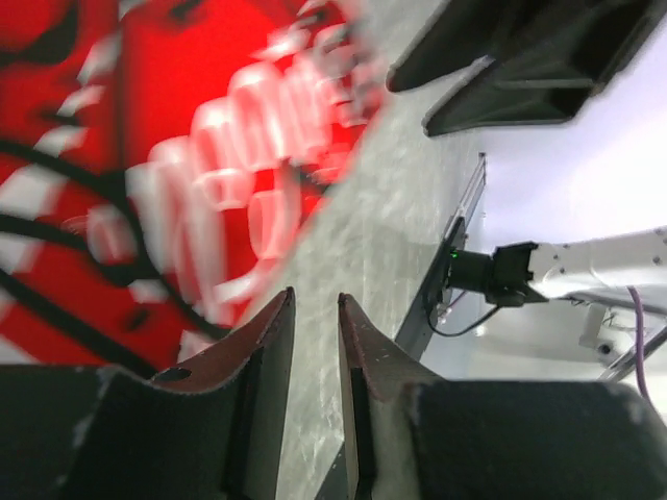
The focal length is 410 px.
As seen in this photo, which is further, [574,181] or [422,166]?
[574,181]

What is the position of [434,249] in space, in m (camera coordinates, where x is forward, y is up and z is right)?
(0.592, 0.005, 0.148)

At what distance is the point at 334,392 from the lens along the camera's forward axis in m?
0.38

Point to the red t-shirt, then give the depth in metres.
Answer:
(156, 156), 0.141 metres

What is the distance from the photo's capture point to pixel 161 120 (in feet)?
0.46

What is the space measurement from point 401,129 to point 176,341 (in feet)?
1.05

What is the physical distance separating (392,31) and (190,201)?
0.28m

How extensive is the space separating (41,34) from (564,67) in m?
0.21

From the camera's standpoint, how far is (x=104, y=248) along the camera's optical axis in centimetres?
13.2

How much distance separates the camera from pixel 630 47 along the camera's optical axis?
0.18 metres

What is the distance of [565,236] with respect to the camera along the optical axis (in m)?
0.86

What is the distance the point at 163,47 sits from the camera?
137mm

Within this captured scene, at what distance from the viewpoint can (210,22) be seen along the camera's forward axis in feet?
0.50

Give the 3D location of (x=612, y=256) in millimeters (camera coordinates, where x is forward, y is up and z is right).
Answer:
(466, -5, 324)

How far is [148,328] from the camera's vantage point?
153 millimetres

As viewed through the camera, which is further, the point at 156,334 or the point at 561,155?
the point at 561,155

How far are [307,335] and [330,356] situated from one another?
53 mm

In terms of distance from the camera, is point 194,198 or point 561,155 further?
point 561,155
